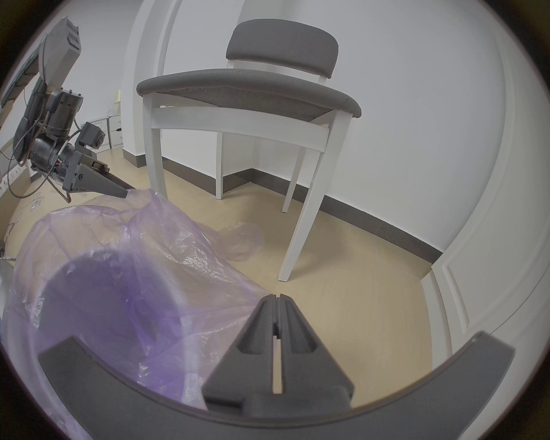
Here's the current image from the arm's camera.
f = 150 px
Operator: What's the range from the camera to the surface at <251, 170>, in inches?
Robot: 34.4 inches
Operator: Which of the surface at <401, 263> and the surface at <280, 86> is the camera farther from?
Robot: the surface at <401, 263>
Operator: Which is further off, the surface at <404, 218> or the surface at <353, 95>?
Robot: the surface at <404, 218>
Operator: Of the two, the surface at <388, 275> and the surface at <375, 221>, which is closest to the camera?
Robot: the surface at <388, 275>
